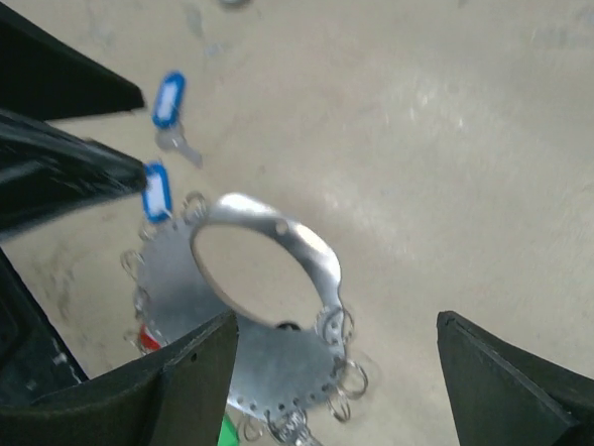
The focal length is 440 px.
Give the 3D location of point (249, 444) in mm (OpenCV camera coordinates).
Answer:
(-29, 136, 268)

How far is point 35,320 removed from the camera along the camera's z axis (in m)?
0.366

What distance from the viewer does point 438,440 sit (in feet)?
0.734

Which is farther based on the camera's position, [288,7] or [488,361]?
[288,7]

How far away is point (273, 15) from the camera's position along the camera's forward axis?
0.341 metres

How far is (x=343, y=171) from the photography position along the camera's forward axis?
0.284 meters

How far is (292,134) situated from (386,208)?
88mm

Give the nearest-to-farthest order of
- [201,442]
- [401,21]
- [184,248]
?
[201,442] → [401,21] → [184,248]

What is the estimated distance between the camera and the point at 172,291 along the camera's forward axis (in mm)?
319

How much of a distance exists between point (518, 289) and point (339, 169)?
0.131 meters

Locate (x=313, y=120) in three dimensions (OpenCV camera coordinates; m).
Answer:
(0.012, -0.070, 0.303)

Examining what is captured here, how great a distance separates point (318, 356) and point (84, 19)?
1.267 feet

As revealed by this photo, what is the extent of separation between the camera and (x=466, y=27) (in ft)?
0.892

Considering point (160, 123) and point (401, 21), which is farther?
point (160, 123)

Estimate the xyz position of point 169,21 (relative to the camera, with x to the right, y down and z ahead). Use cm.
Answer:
(-10.7, -17.1, 38.7)

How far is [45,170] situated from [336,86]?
196 mm

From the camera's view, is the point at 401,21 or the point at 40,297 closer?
the point at 401,21

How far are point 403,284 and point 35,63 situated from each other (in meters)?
0.210

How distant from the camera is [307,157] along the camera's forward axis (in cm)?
29.8

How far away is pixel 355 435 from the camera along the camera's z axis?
0.243 m

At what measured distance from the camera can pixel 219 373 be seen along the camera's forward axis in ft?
0.410

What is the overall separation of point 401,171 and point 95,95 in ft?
0.557

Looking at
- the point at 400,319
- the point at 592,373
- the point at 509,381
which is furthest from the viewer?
the point at 400,319
